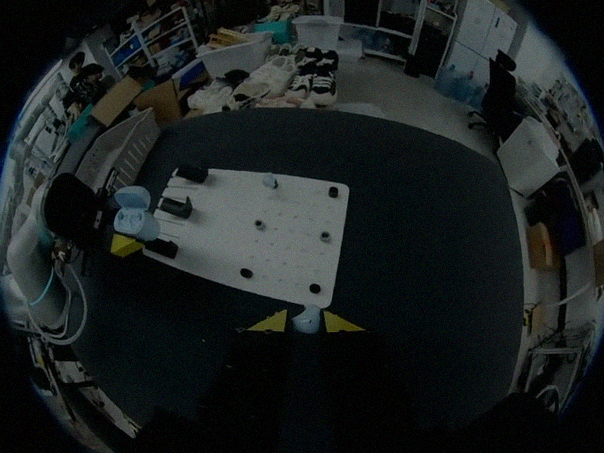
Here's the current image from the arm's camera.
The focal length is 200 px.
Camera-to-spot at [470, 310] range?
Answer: 0.197 m
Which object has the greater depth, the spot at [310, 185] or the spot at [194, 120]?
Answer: The spot at [194, 120]
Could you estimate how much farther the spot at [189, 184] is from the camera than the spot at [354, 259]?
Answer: 0.040 m
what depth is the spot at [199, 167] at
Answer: 0.295 m
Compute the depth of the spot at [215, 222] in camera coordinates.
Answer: 0.248 m
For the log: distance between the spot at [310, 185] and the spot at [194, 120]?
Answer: 0.345 m
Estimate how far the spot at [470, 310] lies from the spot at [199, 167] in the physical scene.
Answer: 0.484 m
